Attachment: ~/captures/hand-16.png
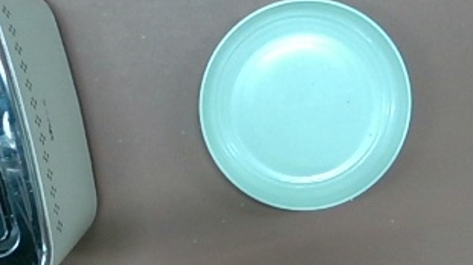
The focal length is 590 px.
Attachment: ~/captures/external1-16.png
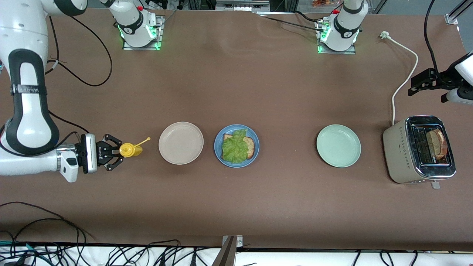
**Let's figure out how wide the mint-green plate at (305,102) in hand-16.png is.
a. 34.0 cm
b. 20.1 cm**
b.

